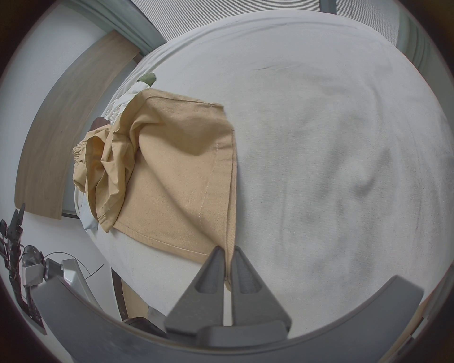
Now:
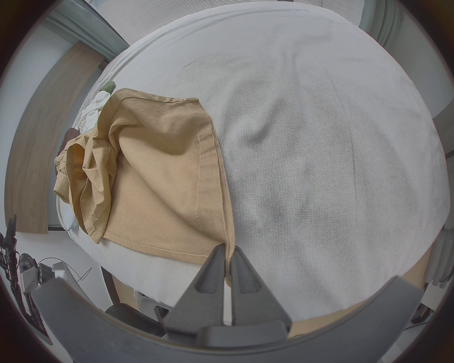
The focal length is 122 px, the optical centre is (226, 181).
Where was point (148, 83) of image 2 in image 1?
[205, 80]
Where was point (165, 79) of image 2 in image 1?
[232, 79]
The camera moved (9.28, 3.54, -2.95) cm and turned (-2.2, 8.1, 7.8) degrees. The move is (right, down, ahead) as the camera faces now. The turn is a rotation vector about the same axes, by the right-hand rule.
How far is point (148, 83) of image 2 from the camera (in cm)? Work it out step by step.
Same point in image 1: (205, 80)
Lens distortion: too large to triangulate
Estimated depth ≈ 21.8 cm
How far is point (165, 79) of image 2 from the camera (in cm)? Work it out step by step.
Same point in image 1: (232, 79)
Lens distortion: too large to triangulate
Estimated depth ≈ 20.1 cm
